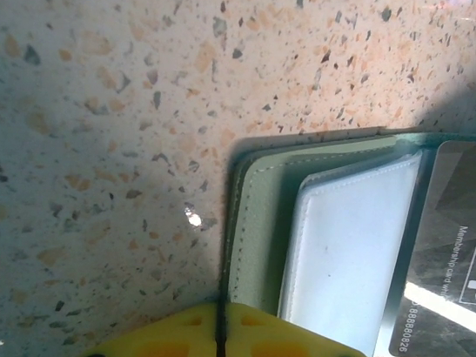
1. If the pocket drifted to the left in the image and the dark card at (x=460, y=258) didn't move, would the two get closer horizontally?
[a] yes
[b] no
[b] no
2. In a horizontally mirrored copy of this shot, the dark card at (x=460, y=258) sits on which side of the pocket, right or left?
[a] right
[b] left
[b] left
